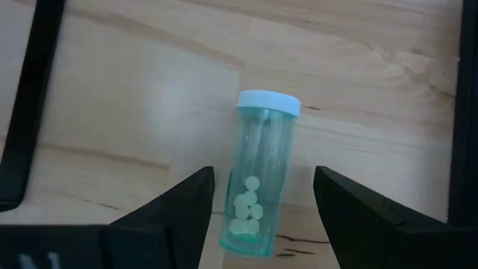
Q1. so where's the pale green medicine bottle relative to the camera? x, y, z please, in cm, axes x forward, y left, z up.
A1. [9.8, -1.0, 1.1]

